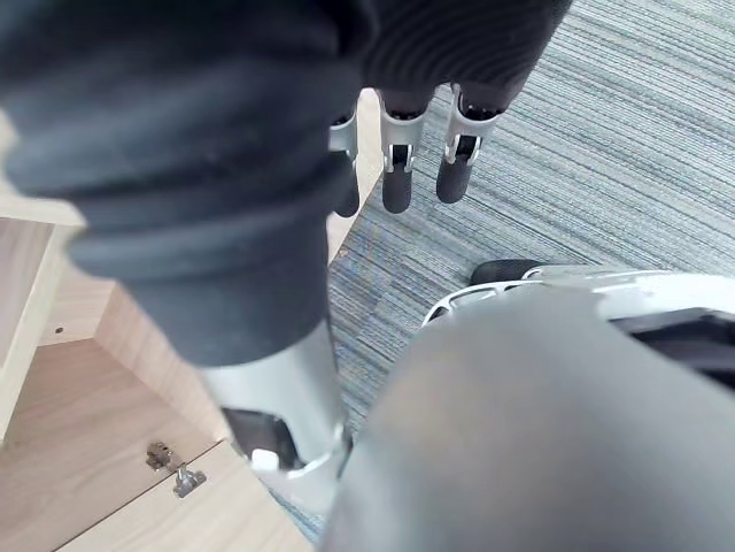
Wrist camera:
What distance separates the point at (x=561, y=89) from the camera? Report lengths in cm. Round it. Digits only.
54
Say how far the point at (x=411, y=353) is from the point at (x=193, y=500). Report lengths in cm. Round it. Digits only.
58
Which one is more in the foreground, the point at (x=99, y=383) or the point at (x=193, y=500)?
point at (x=193, y=500)
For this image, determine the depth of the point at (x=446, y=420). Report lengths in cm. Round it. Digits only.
10
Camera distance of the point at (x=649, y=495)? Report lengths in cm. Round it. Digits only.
10
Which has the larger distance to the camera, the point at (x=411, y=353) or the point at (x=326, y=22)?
point at (x=411, y=353)
